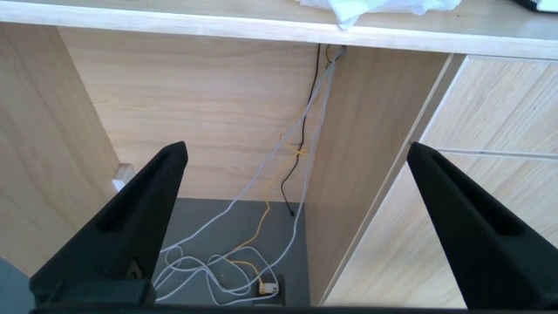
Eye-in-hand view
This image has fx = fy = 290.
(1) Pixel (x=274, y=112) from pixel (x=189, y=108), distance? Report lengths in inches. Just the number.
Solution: 10.6
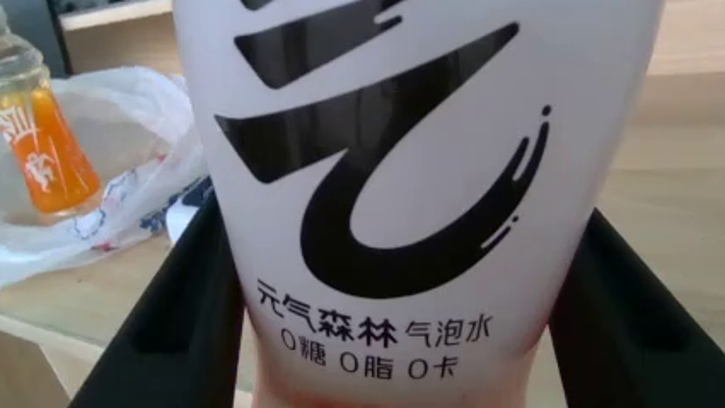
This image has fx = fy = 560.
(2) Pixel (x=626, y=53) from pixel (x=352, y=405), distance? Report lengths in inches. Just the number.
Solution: 2.7
